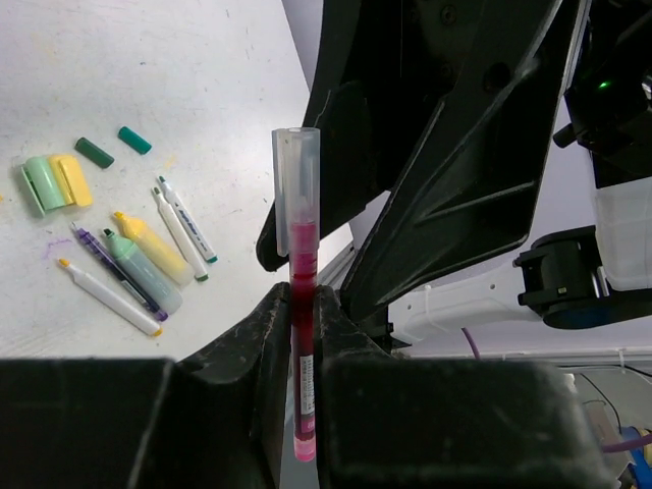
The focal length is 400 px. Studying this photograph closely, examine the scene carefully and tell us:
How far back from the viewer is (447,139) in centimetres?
11.4

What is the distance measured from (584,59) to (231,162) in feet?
1.398

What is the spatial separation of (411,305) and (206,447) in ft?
1.767

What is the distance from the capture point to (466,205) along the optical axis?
0.428 ft

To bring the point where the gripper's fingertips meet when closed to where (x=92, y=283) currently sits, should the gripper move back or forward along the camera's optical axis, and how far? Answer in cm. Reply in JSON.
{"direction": "forward", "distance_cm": 18.1}

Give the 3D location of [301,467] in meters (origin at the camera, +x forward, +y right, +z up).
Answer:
(0.557, -0.024, -0.306)

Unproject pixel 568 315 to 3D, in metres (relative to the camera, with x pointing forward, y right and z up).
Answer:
(0.404, 0.256, -0.068)

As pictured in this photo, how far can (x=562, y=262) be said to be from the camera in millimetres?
413

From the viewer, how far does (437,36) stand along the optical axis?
139 millimetres

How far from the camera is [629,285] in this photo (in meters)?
0.361

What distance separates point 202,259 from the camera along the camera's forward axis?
1.489ft

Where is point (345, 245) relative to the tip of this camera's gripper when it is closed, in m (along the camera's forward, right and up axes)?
(0.670, 0.062, 0.024)

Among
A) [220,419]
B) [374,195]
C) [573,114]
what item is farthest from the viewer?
[573,114]

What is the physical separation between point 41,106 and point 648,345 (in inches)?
39.09

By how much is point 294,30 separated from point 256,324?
816 millimetres

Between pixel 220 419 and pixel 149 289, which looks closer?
pixel 220 419

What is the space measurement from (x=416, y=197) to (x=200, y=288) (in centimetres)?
37.2

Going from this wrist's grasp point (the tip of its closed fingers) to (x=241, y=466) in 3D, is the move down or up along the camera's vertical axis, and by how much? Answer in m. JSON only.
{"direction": "down", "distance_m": 0.018}

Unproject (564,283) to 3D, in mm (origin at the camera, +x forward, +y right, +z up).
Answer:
(404, 251, -36)

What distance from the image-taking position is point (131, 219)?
0.370 m

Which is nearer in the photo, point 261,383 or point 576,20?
point 261,383

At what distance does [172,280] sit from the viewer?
412mm

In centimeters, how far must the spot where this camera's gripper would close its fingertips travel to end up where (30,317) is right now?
25.4

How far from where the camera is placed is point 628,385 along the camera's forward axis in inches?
29.39

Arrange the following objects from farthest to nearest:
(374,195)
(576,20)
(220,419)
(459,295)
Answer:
1. (459,295)
2. (374,195)
3. (576,20)
4. (220,419)

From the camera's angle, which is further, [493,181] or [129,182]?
[129,182]

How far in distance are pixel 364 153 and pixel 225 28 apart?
518 millimetres
